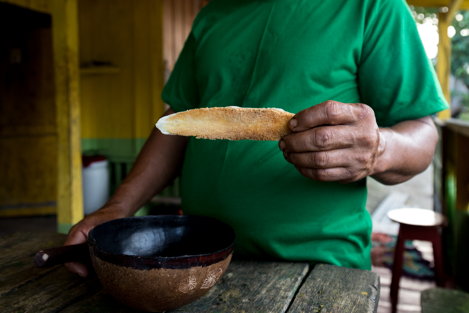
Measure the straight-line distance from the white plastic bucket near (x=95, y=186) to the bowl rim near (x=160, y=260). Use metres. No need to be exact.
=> Measured point to point, the white plastic bucket near (x=95, y=186) and the bowl rim near (x=160, y=260) are 2.40 metres apart.
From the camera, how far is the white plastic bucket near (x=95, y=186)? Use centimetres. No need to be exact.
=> Along the camera's viewing axis, the white plastic bucket near (x=95, y=186) is 288 centimetres out.
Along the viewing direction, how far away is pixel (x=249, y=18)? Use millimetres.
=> The camera is separated from pixel (x=249, y=18) by 910 millimetres.
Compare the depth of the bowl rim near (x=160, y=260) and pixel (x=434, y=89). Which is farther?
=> When the bowl rim near (x=160, y=260) and pixel (x=434, y=89) are compared by camera distance, the farther is pixel (x=434, y=89).
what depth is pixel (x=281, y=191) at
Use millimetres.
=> In this image, the depth of pixel (x=281, y=191) is roughly 813 millimetres.
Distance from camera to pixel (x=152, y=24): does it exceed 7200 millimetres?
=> no
